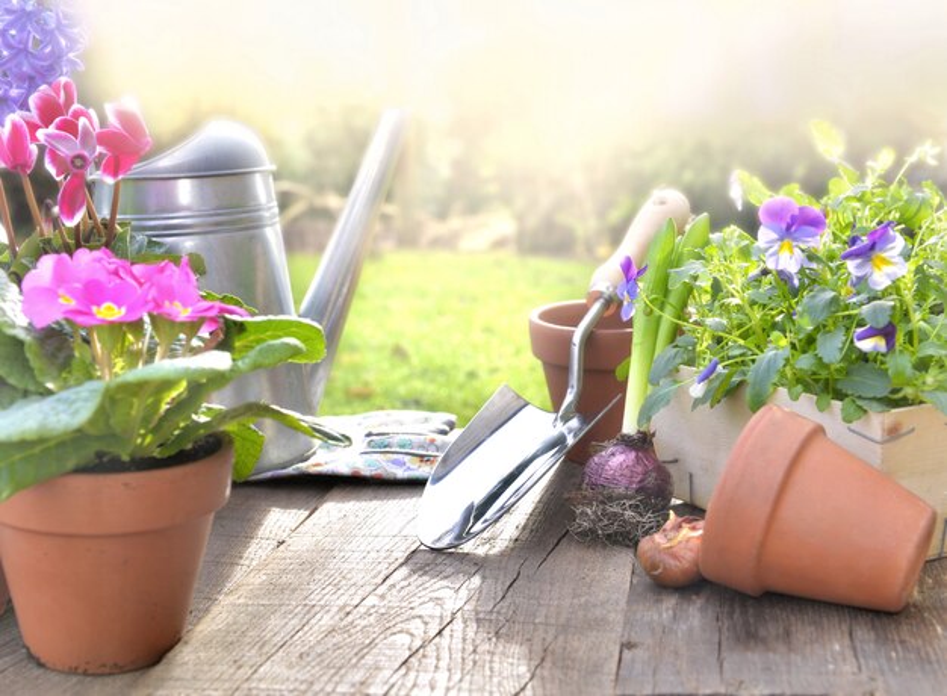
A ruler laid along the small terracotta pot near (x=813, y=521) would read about 4.6 inches.
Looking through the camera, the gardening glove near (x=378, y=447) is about 48.7 inches away.
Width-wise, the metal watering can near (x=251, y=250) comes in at 5.4 inches.
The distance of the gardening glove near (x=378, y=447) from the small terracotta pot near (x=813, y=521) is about 13.9 inches.
